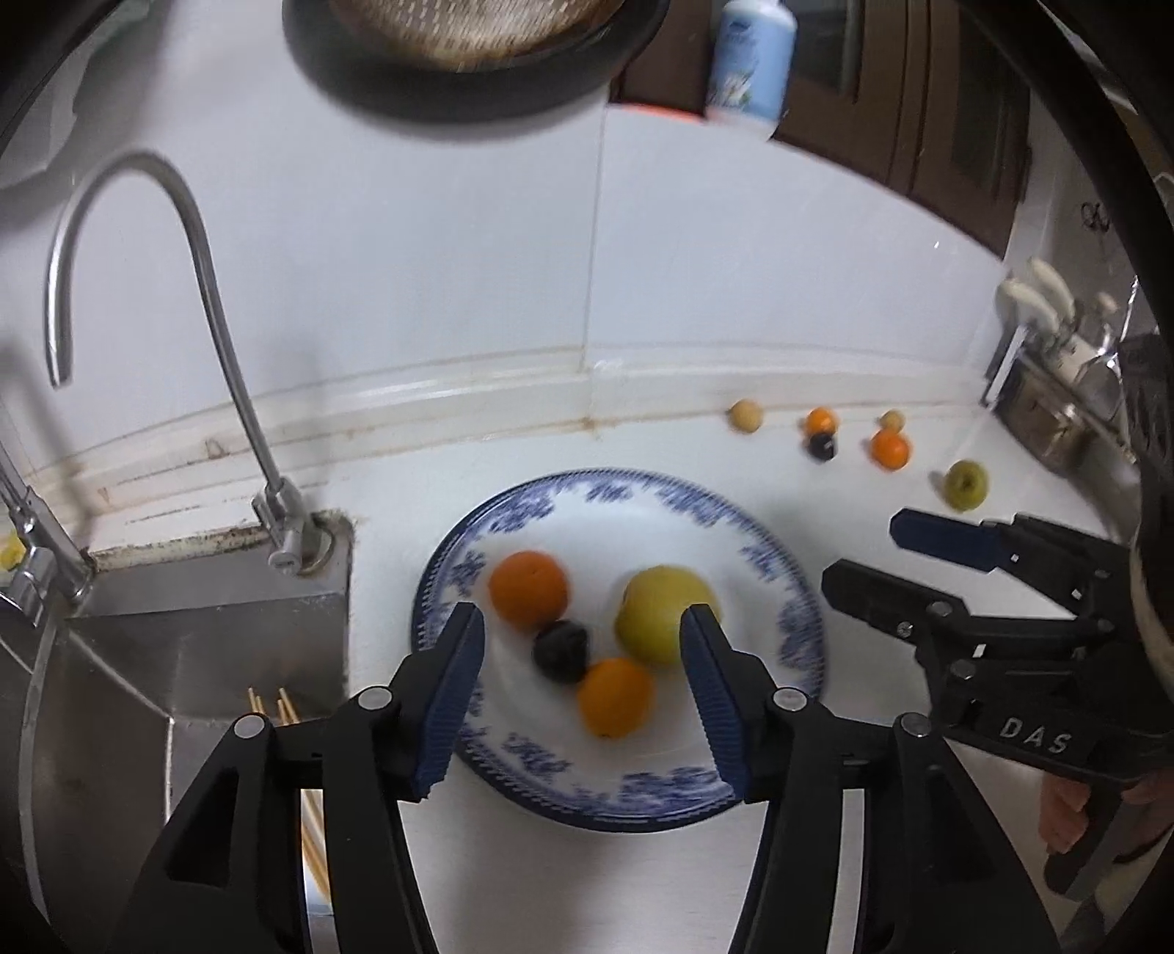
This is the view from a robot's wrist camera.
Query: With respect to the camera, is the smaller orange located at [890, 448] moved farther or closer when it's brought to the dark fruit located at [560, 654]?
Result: Closer.
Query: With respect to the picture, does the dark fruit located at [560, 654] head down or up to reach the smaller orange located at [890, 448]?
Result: Up.
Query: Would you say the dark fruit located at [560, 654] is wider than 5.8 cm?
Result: No.
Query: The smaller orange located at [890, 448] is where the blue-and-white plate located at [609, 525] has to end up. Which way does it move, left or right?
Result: Right.
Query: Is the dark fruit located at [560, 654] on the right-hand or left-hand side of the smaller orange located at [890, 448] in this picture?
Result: Left.
